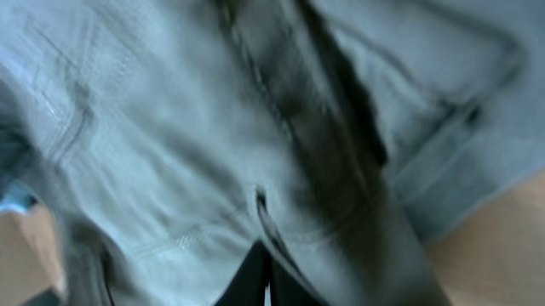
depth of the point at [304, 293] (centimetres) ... 5.8
